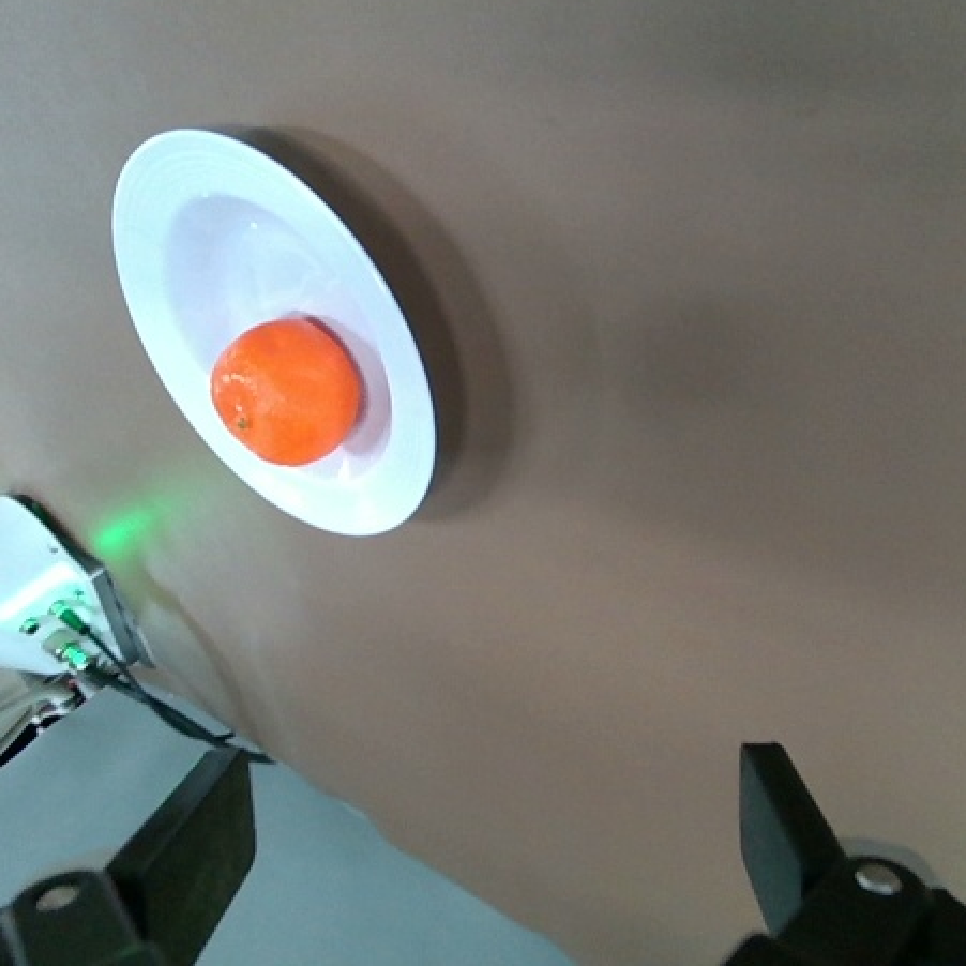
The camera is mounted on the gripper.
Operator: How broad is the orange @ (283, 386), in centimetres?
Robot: Just about 7.0 cm.
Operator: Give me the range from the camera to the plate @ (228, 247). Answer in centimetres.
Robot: Its depth is about 42.2 cm.
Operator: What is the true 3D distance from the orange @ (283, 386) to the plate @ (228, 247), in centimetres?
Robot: About 8.7 cm, straight-line.
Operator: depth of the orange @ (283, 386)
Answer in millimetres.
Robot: The orange @ (283, 386) sits about 394 mm away.
